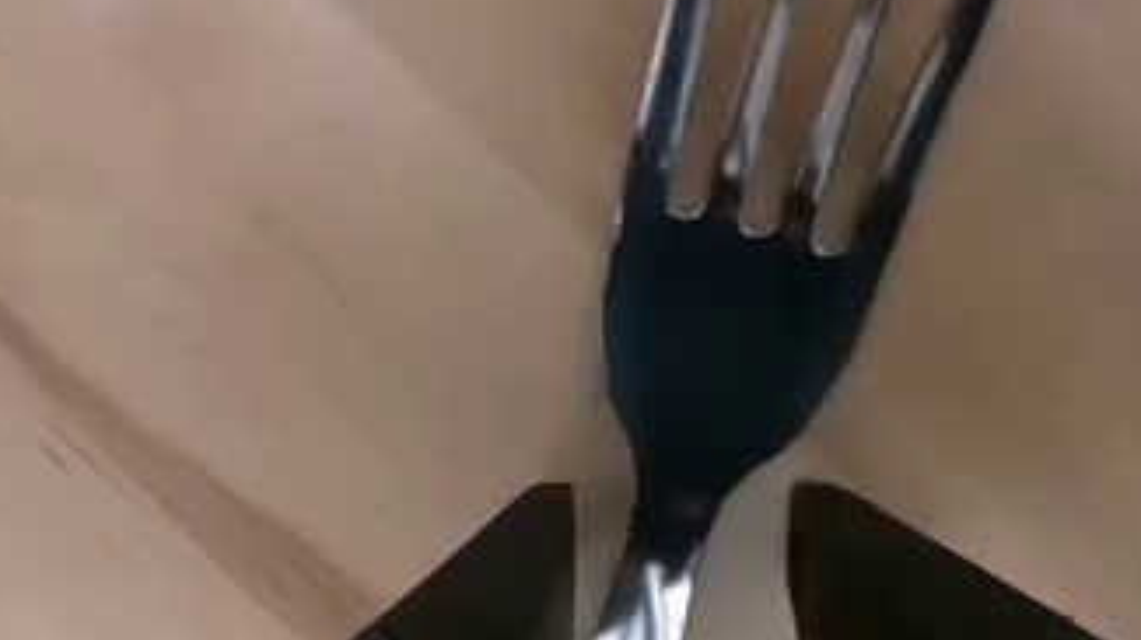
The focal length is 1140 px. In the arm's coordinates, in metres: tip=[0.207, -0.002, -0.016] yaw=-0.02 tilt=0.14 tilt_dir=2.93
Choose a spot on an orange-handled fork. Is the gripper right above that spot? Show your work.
Orange-handled fork: pixel (733, 340)
Going straight down, the gripper lands at: (696, 517)
Error right in the image ≈ 0.003 m
Error up in the image ≈ 0.020 m
Image right, in the arm's axes = (cos(yaw), sin(yaw)) = (cos(-0.02), sin(-0.02)) = (1.000, -0.020)
Image up, in the arm's axes = (-sin(yaw), cos(yaw)) = (0.020, 1.000)
Move = error right × image right + error up × image up = 0.003 × (1.000, -0.020) + 0.020 × (0.020, 1.000) = (0.003, 0.020) m
Goal = tip + move = (0.207, -0.002) + (0.003, 0.020) = (0.210, 0.018) m
Distance to move = √(0.003² + 0.020²) = 0.02022 m
Lined up (within 0.02 m)? 0.02022 ≥ 0.02, so no
